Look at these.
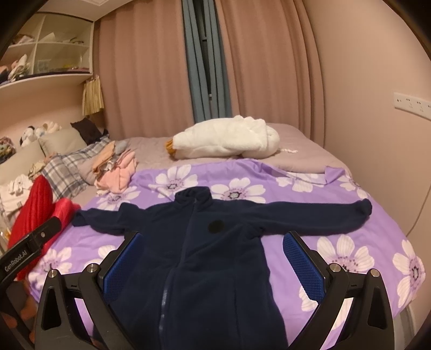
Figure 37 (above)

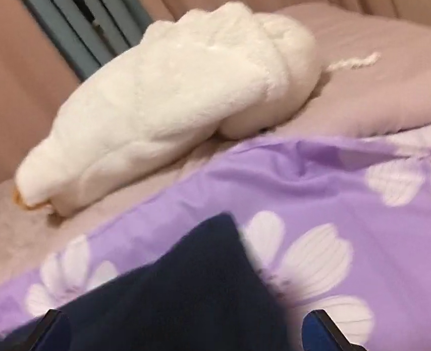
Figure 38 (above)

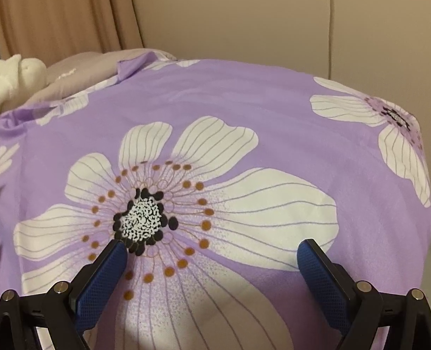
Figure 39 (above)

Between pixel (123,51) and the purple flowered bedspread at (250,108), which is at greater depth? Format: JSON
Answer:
{"estimate": "pixel (123,51)"}
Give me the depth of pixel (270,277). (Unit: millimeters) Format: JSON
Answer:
{"estimate_mm": 93}
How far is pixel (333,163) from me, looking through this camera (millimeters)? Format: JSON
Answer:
{"estimate_mm": 137}
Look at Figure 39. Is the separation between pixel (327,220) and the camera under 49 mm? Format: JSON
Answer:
{"estimate": false}
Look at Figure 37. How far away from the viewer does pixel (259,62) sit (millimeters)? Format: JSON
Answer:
{"estimate_mm": 1061}
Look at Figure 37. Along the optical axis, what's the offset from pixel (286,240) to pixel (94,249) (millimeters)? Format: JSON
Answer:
{"estimate_mm": 297}
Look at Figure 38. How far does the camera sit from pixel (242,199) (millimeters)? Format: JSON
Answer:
{"estimate_mm": 349}
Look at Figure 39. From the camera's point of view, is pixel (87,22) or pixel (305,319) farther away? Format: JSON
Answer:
{"estimate": "pixel (87,22)"}
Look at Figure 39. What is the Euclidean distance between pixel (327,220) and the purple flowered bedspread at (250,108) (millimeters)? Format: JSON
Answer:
{"estimate_mm": 142}
